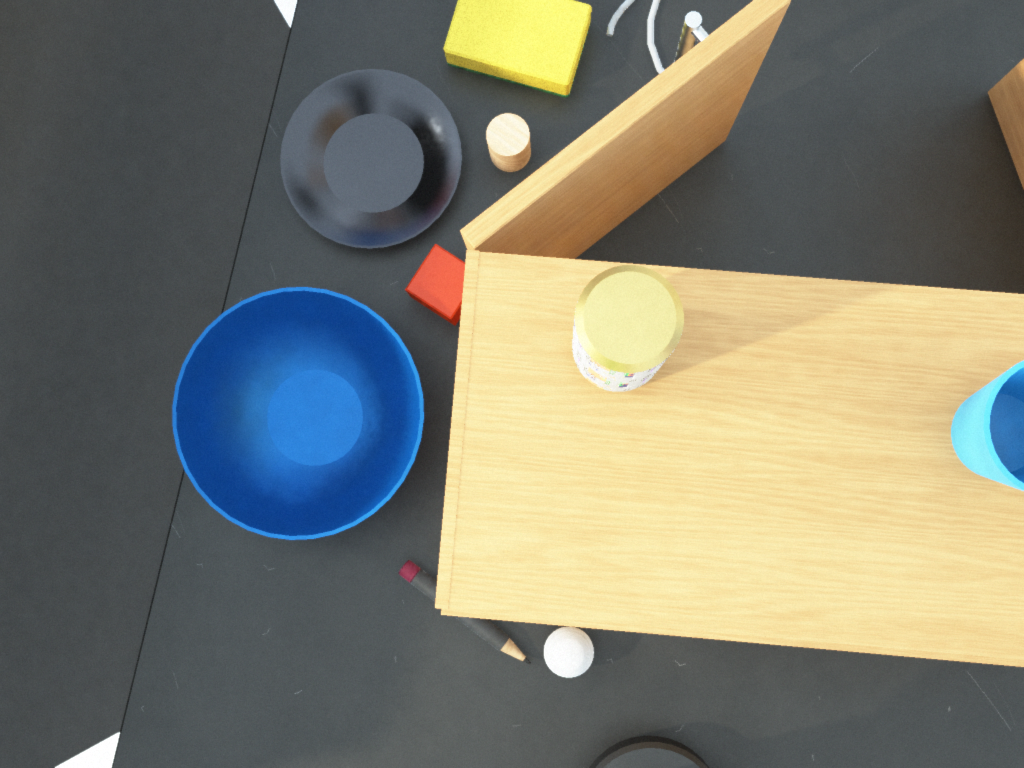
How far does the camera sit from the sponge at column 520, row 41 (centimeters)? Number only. 109.2
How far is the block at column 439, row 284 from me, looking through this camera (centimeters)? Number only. 107.2
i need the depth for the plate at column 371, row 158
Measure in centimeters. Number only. 112.4
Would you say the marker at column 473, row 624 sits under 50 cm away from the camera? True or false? False
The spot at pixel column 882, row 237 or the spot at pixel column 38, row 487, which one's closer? spot at pixel column 882, row 237
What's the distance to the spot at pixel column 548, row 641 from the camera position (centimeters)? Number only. 106.4
